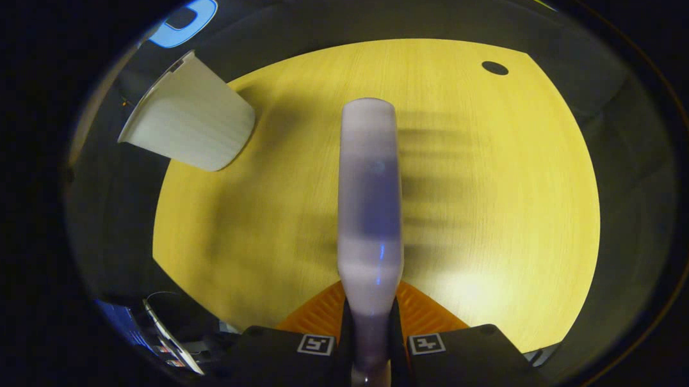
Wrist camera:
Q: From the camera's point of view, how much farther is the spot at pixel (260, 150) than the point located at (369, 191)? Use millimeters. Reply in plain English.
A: About 144 millimetres further away.
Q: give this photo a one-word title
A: gripper
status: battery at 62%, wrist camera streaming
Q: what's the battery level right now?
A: it's at 62%
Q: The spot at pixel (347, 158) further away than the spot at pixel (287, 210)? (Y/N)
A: N.
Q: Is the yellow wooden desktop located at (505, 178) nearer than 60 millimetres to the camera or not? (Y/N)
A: N.
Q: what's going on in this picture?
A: a gripper with orange fingers holds a long pale object upright over a yellow wooden table, with a white cup off to the left.
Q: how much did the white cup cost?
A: i can't tell what the cup cost from a photo.
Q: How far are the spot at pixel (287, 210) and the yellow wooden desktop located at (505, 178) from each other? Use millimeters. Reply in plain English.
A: Around 211 millimetres.
